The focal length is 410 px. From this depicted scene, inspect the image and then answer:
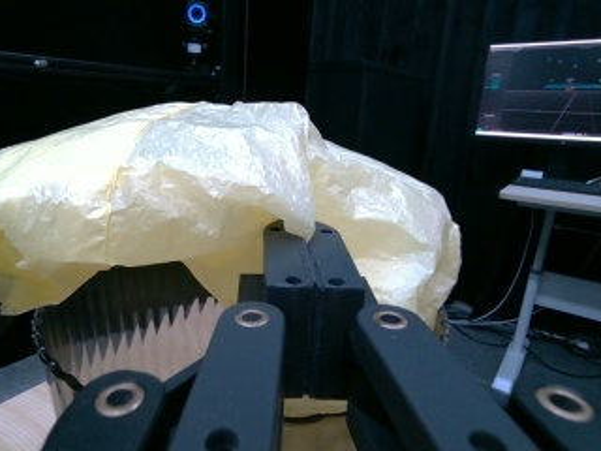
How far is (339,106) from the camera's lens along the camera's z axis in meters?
1.547

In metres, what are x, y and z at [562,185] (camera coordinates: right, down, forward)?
(0.896, -0.139, 1.488)

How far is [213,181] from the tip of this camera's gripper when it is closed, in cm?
3.1

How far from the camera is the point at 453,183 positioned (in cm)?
203.6

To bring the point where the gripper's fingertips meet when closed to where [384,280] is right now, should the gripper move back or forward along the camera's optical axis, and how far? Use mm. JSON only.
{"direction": "forward", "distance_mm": 26}

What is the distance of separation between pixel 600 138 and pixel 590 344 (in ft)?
2.959

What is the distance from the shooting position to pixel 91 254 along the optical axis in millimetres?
106

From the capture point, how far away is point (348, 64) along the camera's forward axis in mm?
1501

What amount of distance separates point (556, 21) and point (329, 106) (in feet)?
3.198

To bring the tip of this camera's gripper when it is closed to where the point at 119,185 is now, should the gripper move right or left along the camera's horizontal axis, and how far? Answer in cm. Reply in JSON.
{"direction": "left", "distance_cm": 5.0}

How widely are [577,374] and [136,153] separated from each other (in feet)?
6.593

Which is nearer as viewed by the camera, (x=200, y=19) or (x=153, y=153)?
(x=153, y=153)

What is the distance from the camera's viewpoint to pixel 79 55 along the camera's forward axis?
103.4 cm

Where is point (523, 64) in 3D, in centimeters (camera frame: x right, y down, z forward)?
(81.9, -59.6, 158.7)

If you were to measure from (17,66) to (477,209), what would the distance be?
1879 millimetres

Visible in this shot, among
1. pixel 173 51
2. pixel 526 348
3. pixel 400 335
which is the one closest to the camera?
pixel 400 335

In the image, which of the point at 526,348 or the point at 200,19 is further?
the point at 526,348

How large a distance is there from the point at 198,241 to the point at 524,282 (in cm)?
203.5

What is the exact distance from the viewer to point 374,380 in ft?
0.223

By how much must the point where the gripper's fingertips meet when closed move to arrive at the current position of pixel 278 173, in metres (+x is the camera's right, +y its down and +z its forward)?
(-0.005, -0.023, 0.015)

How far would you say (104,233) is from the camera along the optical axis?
0.347 ft

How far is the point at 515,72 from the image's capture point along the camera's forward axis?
5.264 feet

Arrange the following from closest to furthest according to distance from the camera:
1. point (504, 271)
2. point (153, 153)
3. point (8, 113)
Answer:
1. point (153, 153)
2. point (8, 113)
3. point (504, 271)

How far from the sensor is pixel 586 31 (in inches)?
65.18

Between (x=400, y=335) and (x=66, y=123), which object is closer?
(x=400, y=335)

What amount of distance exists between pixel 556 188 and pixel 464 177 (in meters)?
0.556

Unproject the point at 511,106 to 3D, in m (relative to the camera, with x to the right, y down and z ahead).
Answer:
(0.799, -0.455, 1.629)
